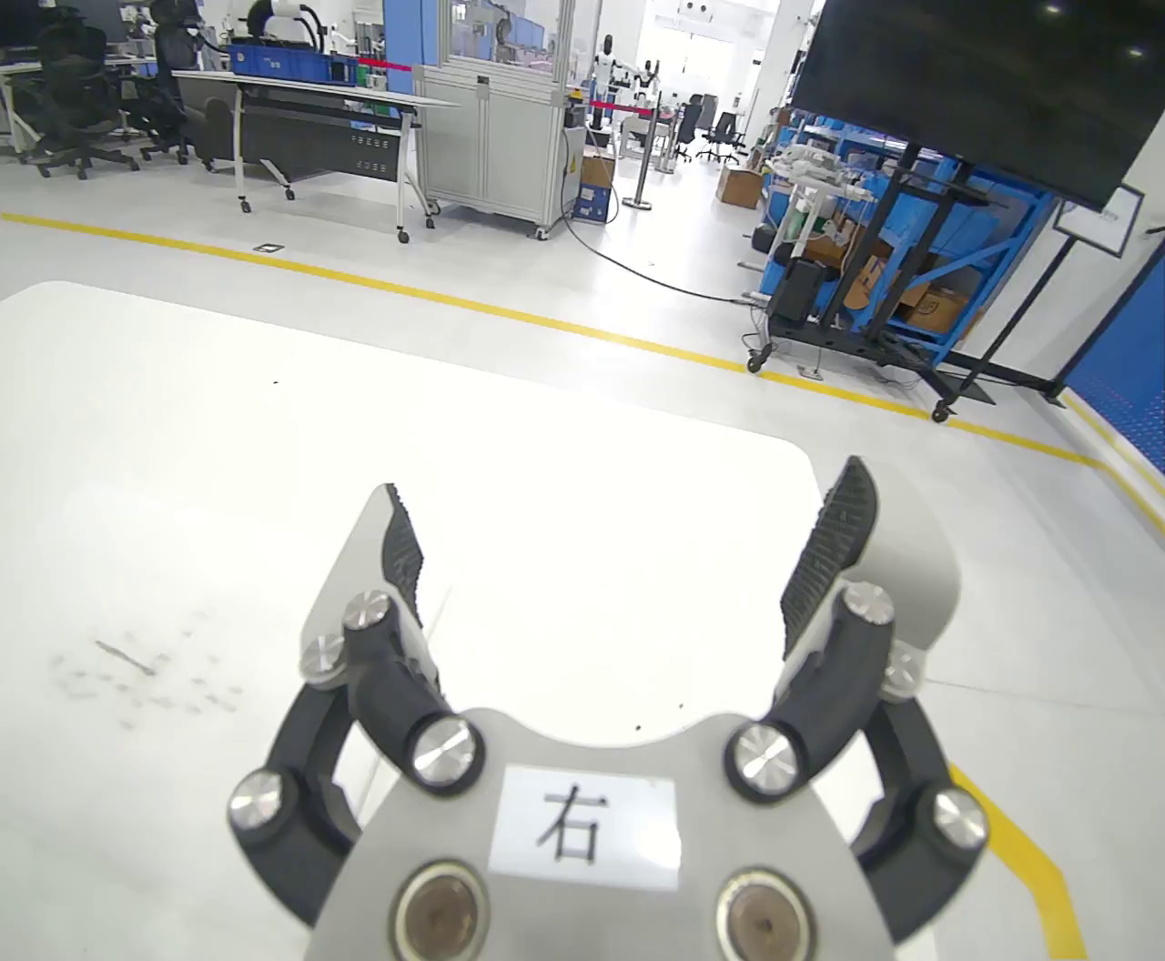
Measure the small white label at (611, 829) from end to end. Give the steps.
Actual span ~ 2.2 cm
Edge pixels: (496, 819), (679, 836)
Apparent span = sqrt((679 - 496)**2 + (836 - 819)**2) = 184 px
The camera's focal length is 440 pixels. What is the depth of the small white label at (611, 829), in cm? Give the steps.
Distance = focal length * actual span / apparent span = 440 * 2.2 / 184 = 5.3 cm
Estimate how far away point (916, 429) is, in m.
1.795
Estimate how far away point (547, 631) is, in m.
0.301
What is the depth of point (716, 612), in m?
0.325
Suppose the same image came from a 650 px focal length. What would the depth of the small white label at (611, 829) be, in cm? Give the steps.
Distance = focal length * actual span / apparent span = 650 * 2.2 / 184 = 7.8 cm
